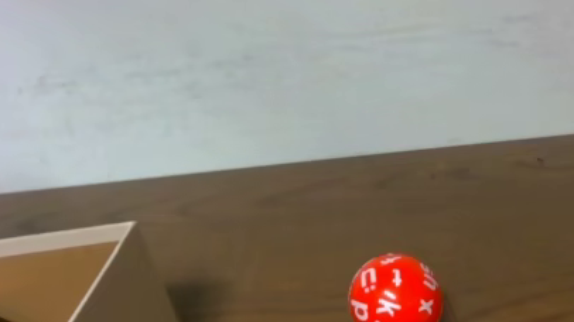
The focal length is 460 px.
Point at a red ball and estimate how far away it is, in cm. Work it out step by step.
Location: (395, 290)
Opposite edges: (349, 300), (441, 300)
Span in pixels = 441 - 349 = 92 px
True span ≈ 5.9 cm
Depth = focal length · true span / span in pixels = 460 · 5.9 / 92 = 29.5 cm
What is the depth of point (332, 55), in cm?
55.0
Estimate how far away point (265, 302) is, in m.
0.379
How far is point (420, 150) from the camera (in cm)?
60.2
